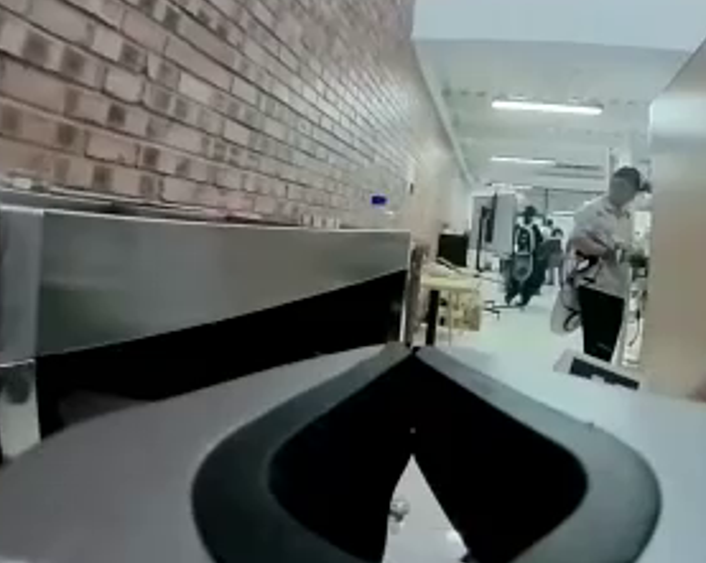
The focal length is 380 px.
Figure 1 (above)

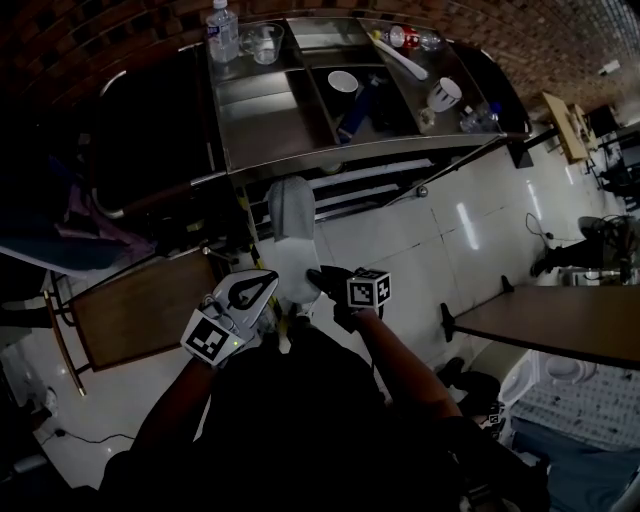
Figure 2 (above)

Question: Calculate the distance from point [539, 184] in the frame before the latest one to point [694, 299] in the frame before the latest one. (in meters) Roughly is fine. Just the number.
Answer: 4.1

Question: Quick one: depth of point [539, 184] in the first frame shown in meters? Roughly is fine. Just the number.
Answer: 4.7

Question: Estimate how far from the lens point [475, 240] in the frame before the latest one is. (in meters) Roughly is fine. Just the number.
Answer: 5.1

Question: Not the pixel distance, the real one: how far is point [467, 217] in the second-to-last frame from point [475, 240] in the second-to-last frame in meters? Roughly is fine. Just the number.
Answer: 0.5

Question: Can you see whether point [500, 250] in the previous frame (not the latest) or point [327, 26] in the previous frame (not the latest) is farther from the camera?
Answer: point [500, 250] in the previous frame (not the latest)

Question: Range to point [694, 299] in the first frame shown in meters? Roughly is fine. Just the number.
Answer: 1.1

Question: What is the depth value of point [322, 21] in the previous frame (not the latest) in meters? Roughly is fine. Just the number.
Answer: 1.2

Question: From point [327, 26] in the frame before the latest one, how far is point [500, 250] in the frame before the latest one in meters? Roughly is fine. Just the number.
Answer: 4.2

